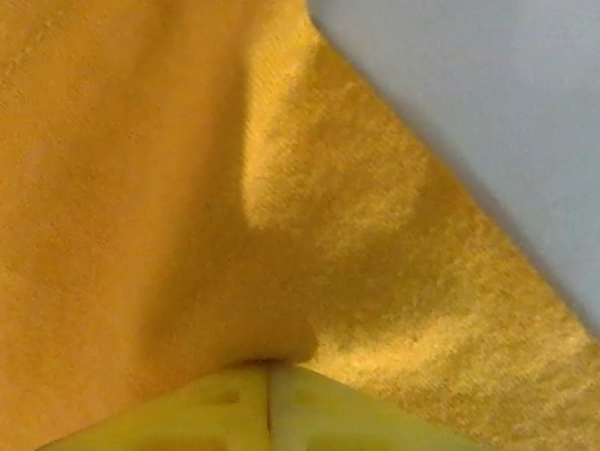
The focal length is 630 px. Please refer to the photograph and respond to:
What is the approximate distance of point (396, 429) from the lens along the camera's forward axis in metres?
0.07

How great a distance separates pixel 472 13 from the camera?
0.07 m

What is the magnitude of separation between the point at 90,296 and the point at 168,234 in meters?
0.02

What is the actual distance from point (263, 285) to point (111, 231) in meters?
0.02

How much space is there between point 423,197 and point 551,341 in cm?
2.5

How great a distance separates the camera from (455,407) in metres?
0.09

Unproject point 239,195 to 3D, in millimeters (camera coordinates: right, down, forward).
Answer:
(-8, -4, 79)

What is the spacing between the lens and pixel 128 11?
0.07 m

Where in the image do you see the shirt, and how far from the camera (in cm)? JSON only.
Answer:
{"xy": [71, 184], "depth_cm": 8.2}

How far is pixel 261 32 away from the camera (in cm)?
7.0

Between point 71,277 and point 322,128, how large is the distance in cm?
4.2

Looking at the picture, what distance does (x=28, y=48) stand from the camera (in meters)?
0.07

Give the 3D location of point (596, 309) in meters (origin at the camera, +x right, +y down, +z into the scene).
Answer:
(0.037, 0.010, 0.082)

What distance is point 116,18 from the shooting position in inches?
2.83

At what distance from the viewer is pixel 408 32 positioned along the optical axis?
0.07 meters
